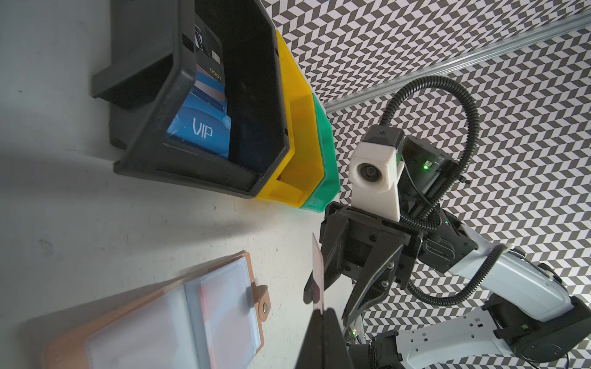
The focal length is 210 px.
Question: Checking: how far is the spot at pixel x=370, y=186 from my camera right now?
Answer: 0.182 metres

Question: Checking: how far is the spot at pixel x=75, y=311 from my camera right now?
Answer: 0.110 metres

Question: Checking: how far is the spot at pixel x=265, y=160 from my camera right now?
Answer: 0.223 metres

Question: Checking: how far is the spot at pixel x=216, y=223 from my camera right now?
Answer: 0.217 metres

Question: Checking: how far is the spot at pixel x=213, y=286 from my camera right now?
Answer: 0.182 metres

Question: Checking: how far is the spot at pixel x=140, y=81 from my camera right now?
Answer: 0.123 metres

